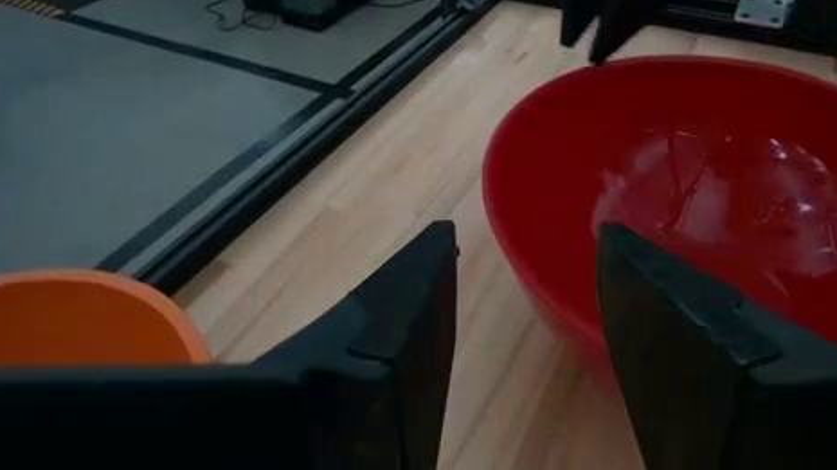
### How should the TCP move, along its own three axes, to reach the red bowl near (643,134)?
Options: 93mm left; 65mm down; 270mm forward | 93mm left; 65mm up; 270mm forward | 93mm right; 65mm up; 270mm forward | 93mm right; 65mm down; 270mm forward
93mm right; 65mm down; 270mm forward

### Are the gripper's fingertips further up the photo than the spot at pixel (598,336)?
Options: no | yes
yes

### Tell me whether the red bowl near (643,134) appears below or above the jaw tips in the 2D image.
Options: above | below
above

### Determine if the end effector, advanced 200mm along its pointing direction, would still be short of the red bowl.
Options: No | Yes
Yes

